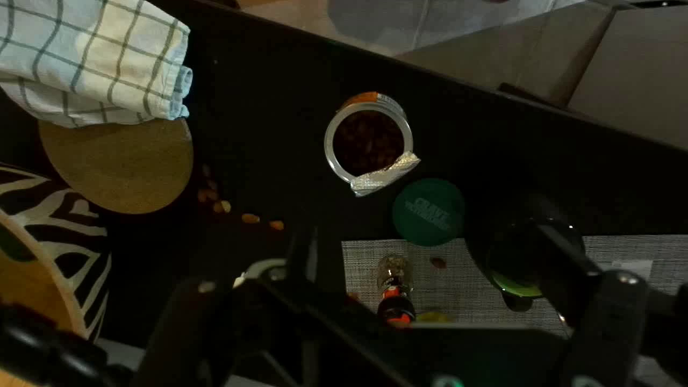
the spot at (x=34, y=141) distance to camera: 18.7 inches
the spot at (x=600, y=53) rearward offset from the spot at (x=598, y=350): 38.4 inches
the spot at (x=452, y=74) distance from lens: 44.6 inches
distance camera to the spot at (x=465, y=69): 44.3 inches
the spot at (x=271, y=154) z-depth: 18.0 inches
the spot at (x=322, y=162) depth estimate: 18.0 inches
